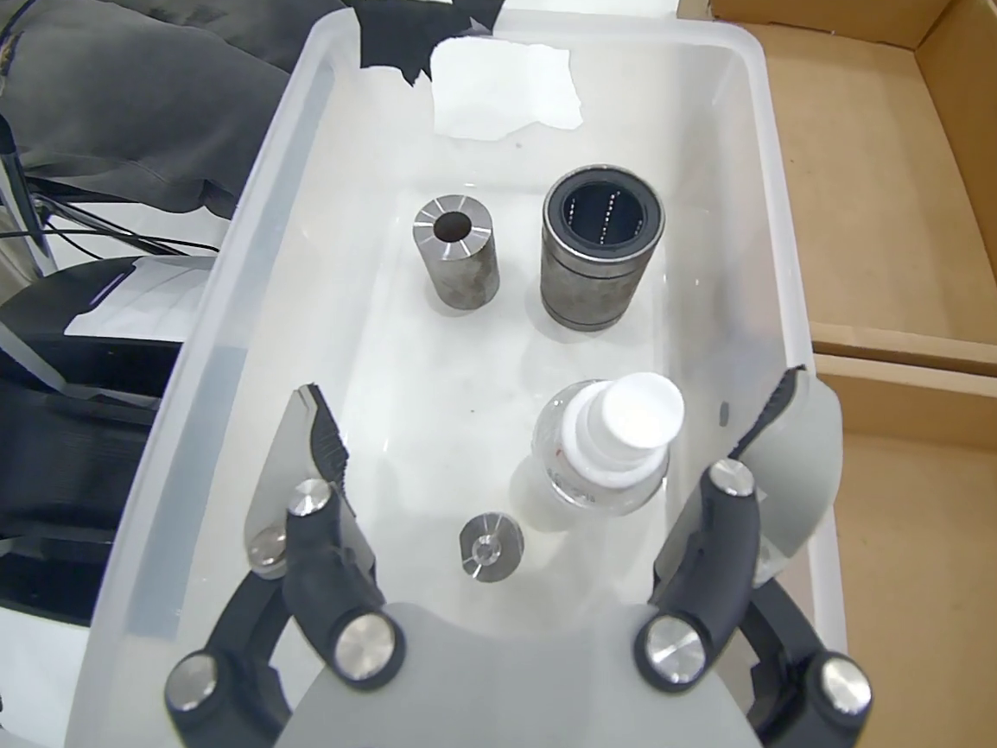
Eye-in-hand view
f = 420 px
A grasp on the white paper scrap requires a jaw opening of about 1.8 in.
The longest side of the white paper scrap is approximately 2.9 in.
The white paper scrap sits 8.1 in from the camera.
